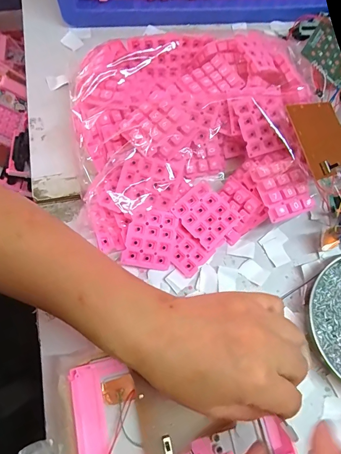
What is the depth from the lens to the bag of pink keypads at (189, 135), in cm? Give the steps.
Edges: (189, 35), (189, 277)
True size across the line of sight ≈ 25.7 cm
Size in pixels = 277 - 35 = 242 px
Focal length ≈ 320 px
Depth = focal length * true size / size in pixels = 320 * 25.7 / 242 = 34.0 cm
